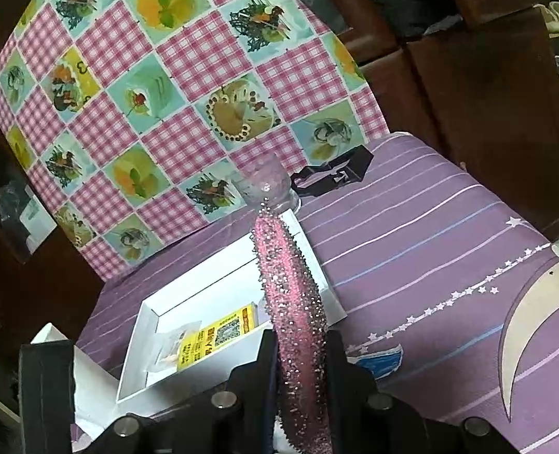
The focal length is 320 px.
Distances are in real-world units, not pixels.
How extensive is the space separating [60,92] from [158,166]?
27.3cm

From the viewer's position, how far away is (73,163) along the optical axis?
0.580 m

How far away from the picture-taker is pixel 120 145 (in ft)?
1.844

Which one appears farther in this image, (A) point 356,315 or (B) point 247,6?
(B) point 247,6

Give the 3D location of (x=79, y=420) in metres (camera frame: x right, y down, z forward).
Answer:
(-0.265, 0.237, 0.295)

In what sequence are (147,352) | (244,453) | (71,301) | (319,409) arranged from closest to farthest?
(244,453), (319,409), (147,352), (71,301)

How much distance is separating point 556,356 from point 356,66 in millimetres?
545

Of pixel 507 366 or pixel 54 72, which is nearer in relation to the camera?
pixel 507 366

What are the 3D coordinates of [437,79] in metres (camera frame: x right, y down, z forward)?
(0.298, -0.295, 0.517)

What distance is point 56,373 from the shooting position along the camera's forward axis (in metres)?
0.105

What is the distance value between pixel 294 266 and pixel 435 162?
37.4 cm

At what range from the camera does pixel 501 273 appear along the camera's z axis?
212 millimetres

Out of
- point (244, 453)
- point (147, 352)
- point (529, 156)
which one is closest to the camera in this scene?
point (244, 453)

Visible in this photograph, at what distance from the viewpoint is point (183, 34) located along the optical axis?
441mm

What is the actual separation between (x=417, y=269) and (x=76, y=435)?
0.513 metres

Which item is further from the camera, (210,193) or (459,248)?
(210,193)

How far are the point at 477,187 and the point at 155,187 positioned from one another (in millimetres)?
575

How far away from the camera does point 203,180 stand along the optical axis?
62.5cm

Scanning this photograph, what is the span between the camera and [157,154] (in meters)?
0.580

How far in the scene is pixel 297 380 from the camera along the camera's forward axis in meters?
0.100

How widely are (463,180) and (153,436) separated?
0.387 m

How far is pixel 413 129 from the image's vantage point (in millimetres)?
585

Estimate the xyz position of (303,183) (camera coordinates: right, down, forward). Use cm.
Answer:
(4.4, -8.0, 57.8)
